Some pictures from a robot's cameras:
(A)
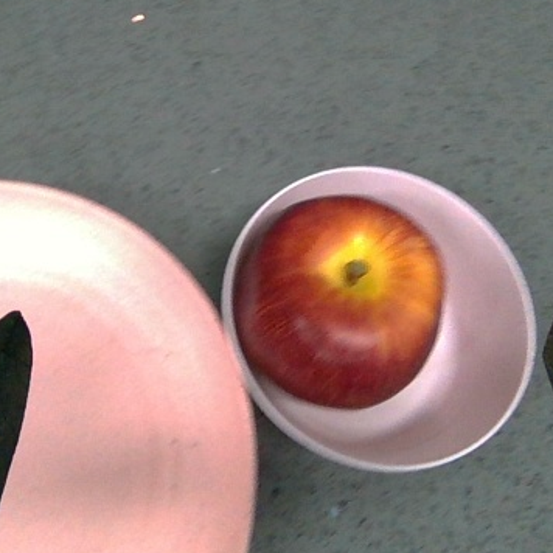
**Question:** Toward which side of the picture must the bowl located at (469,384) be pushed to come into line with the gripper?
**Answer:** left

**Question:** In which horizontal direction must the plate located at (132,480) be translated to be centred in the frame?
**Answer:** right

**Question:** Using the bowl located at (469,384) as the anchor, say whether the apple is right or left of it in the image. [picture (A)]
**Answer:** left

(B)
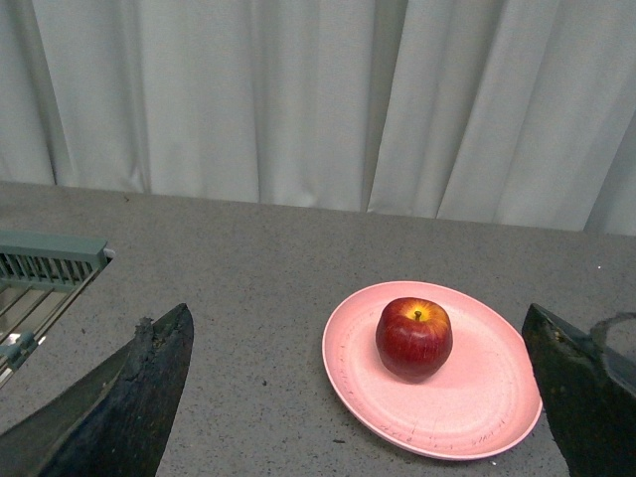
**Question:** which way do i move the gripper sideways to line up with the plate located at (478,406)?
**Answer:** right

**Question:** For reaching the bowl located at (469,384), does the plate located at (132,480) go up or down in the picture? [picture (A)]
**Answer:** up

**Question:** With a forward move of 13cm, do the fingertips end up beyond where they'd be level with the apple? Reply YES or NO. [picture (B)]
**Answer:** NO

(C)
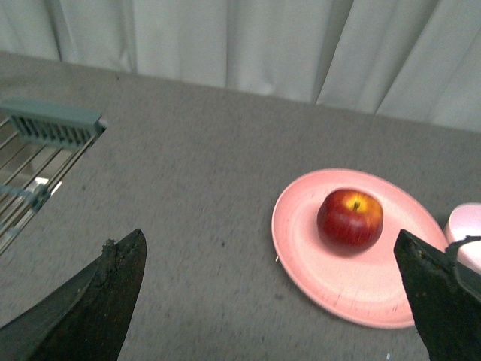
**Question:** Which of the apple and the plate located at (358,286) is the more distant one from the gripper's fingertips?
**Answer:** the plate

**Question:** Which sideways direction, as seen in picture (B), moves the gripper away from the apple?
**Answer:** left

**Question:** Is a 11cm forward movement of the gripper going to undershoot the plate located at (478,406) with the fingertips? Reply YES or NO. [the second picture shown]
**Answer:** YES

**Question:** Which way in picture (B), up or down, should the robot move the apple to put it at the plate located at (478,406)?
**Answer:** down

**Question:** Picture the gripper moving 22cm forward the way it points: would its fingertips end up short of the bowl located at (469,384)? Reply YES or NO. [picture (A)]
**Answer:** NO

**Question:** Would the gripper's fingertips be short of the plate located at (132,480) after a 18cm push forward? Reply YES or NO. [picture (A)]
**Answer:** NO

